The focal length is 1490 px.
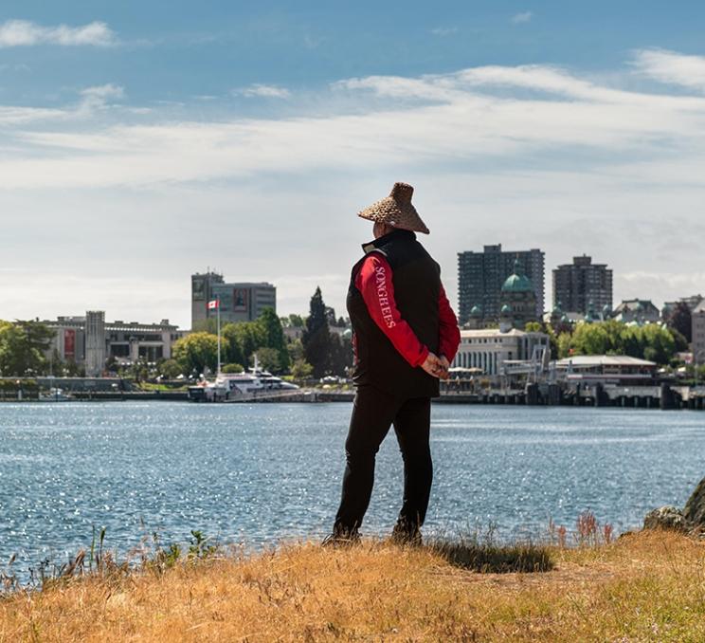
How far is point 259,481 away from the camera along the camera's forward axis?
5291cm

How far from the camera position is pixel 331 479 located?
176 ft

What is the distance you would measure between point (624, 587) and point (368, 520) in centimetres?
2123

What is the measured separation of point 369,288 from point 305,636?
425 centimetres

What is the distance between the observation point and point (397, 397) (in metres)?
13.6

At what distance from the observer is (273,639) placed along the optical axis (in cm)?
996

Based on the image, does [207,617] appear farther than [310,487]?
No

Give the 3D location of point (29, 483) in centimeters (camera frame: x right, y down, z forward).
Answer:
(-1109, 555, 5125)

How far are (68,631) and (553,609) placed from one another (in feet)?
11.3

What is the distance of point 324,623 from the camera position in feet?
34.0

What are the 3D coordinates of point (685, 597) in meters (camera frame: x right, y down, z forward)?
(2.42, 2.01, 10.83)

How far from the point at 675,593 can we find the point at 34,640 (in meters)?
4.64

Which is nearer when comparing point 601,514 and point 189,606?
point 189,606

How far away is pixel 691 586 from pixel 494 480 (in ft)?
143

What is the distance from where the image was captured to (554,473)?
200 feet

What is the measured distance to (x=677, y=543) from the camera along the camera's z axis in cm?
1574

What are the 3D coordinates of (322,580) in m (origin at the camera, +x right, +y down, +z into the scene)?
(-0.24, 2.05, 11.82)

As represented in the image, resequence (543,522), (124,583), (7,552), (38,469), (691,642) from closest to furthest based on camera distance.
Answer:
(691,642) → (124,583) → (7,552) → (543,522) → (38,469)

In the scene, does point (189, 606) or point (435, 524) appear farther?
point (435, 524)

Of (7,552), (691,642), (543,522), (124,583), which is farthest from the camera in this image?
(543,522)

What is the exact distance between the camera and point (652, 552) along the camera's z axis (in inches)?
581

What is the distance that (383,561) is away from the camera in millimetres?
12562

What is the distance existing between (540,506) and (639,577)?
103 feet
